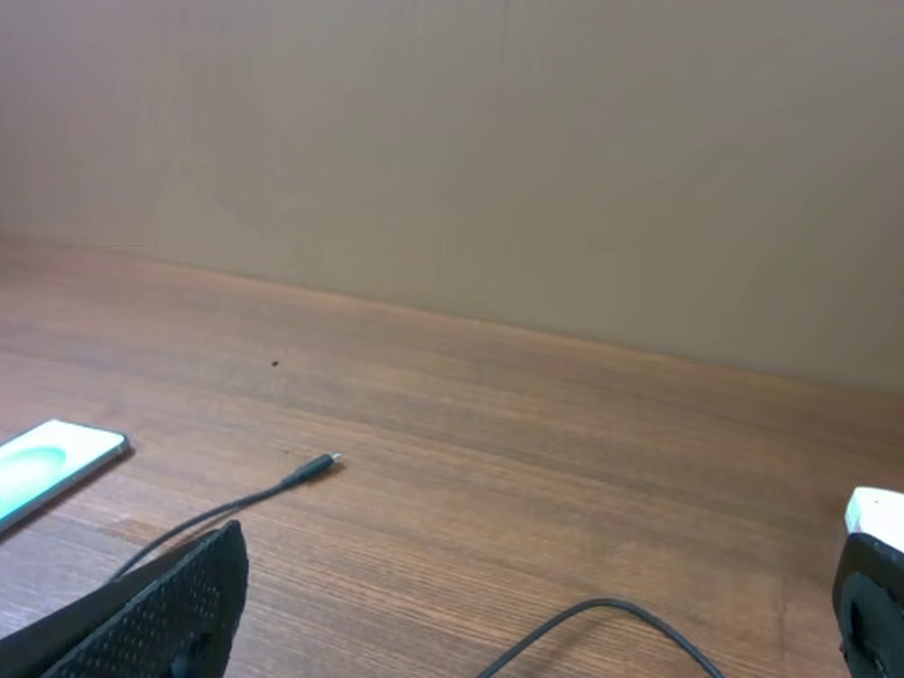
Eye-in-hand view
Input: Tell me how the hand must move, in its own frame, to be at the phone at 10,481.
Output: left by 12.9 in, then down by 6.4 in, then forward by 8.9 in
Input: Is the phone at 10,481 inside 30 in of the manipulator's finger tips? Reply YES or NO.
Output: YES
